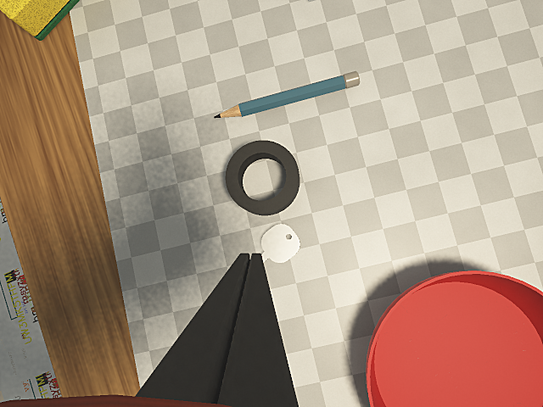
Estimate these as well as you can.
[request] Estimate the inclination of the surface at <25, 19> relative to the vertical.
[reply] Around 0 deg
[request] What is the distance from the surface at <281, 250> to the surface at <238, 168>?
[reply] Around 6 centimeters
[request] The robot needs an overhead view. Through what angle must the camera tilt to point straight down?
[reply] Around 8 deg
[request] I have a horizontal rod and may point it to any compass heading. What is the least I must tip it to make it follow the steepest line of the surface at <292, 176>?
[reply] Around 0 deg
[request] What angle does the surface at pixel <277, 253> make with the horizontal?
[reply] Around 0 deg
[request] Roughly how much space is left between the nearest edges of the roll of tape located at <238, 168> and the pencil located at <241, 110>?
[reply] Around 2 centimeters
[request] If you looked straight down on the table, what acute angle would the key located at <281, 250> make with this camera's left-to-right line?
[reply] Around 38 deg
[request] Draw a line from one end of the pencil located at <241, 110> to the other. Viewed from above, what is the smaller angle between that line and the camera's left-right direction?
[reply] Around 14 deg
